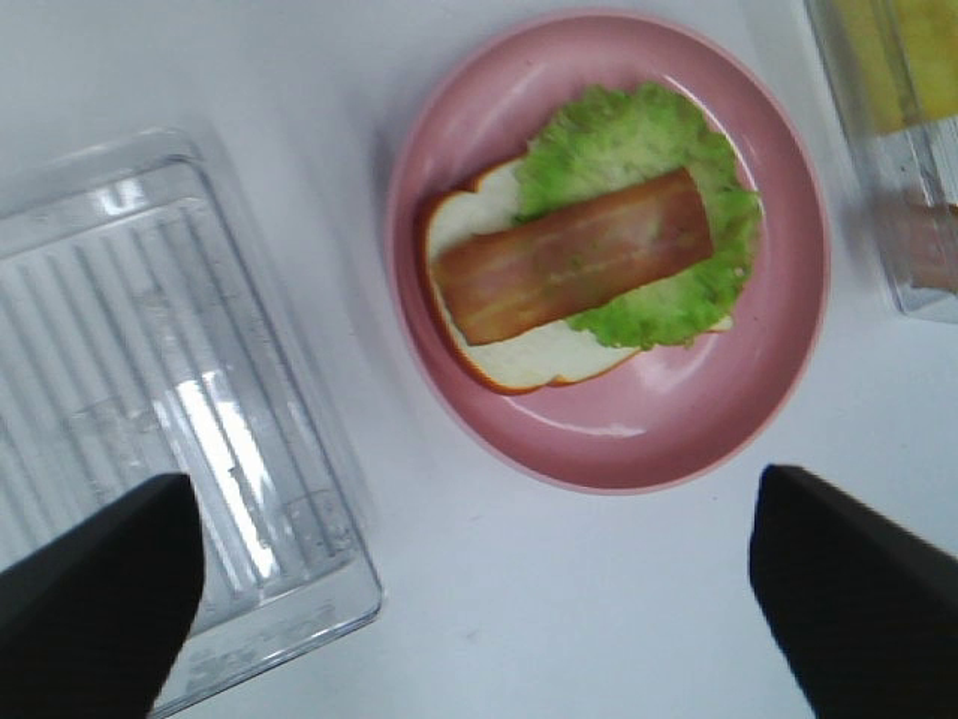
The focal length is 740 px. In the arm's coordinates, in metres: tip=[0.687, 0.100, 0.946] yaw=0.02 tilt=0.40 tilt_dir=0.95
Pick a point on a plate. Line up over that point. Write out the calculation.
Plate: at (647, 426)
Going straight down, the gripper lands at: (348, 373)
Error right in the image: about 0.143 m
Error up in the image: about -0.026 m
Image right, in the arm's axes = (cos(yaw), sin(yaw)) = (cos(0.02), sin(0.02)) = (1.000, 0.020)
Image up, in the arm's axes = (-sin(yaw), cos(yaw)) = (-0.020, 1.000)
Move = error right * image right + error up * image up = 0.143 * (1.000, 0.020) + (-0.026) * (-0.020, 1.000) = (0.144, -0.023) m
Goal = tip + move = (0.687, 0.100) + (0.144, -0.023) = (0.831, 0.077) m
Distance to move = sqrt(0.144^2 + (-0.023)^2) = 0.146 m
Lined up before moving (within 0.02 m)? 0.146 >= 0.02, so no
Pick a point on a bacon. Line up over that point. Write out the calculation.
Bacon: at (550, 268)
Going straight down, the gripper lands at: (348, 373)
Error right in the image: about 0.081 m
Error up in the image: about 0.047 m
Image right, in the arm's axes = (cos(yaw), sin(yaw)) = (cos(0.02), sin(0.02)) = (1.000, 0.020)
Image up, in the arm's axes = (-sin(yaw), cos(yaw)) = (-0.020, 1.000)
Move = error right * image right + error up * image up = 0.081 * (1.000, 0.020) + 0.047 * (-0.020, 1.000) = (0.080, 0.049) m
Goal = tip + move = (0.687, 0.100) + (0.080, 0.049) = (0.767, 0.149) m
Distance to move = sqrt(0.080^2 + 0.049^2) = 0.094 m
Lined up before moving (within 0.02 m)? 0.094 >= 0.02, so no
